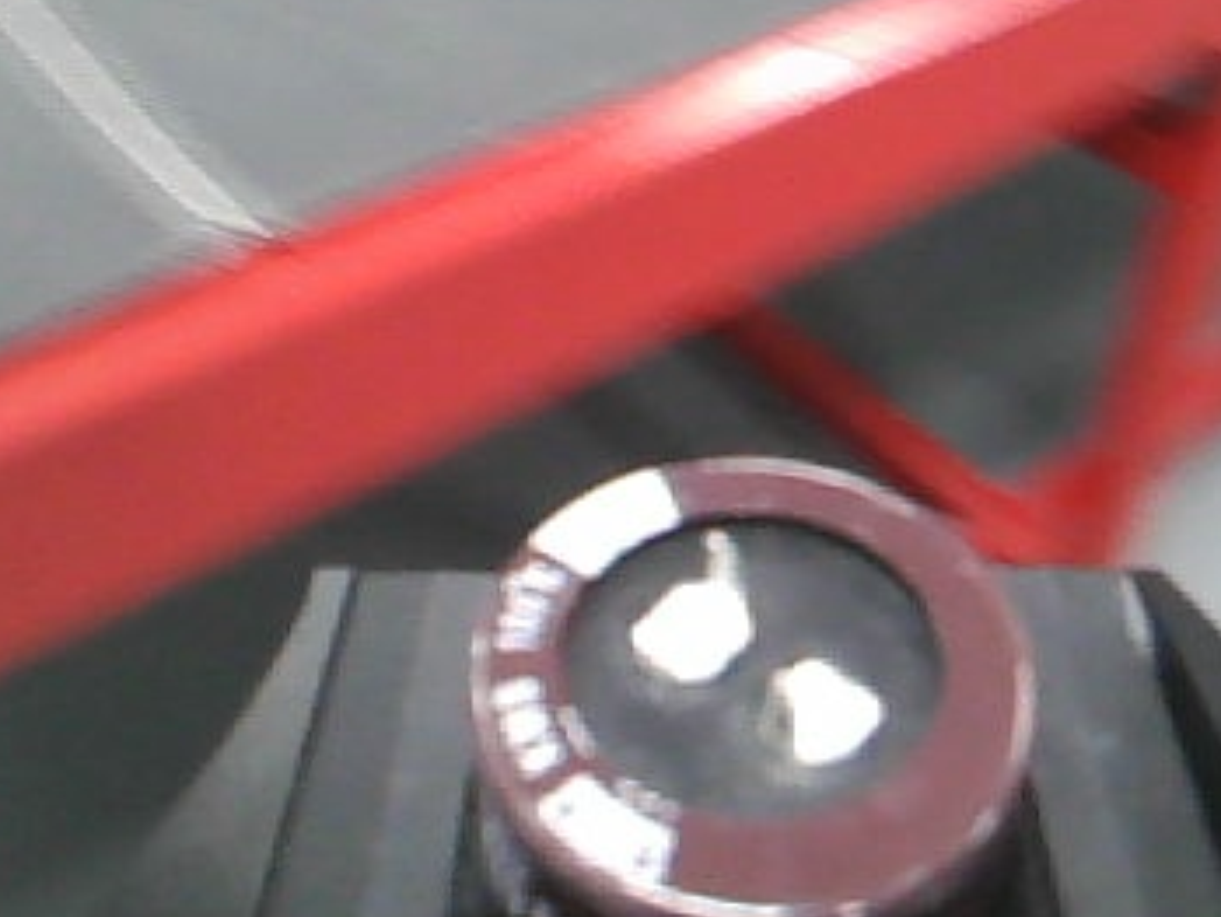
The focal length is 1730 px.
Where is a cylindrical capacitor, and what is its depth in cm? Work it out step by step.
Position in the image: (757, 677)
Opposite edges: (481, 791), (1016, 791)
Span in the image = 1016 - 481 = 535 px
Physical span ≈ 2.7 cm
Distance = focal length * physical span / span in the image = 1730 * 2.7 / 535 = 8.7 cm
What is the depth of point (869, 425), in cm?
134.4
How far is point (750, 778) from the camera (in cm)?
8.7
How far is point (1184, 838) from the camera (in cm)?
9.0
